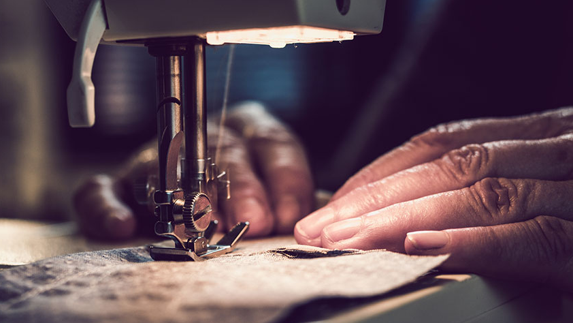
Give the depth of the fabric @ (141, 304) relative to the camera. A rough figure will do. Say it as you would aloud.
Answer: Ten inches
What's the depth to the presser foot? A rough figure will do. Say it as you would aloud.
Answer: Twelve inches
